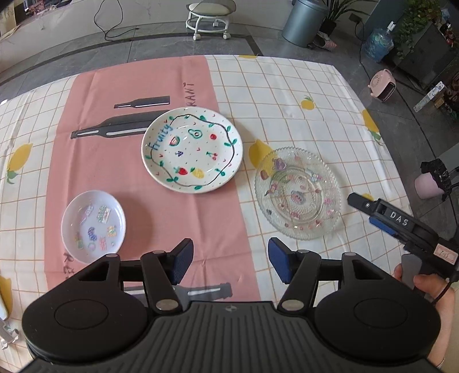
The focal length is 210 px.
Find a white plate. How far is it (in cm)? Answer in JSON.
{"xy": [192, 149], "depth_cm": 30.2}
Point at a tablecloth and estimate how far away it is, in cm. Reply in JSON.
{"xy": [287, 95], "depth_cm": 40.1}
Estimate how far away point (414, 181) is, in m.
1.027
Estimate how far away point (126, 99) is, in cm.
32.1
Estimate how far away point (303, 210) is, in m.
0.308
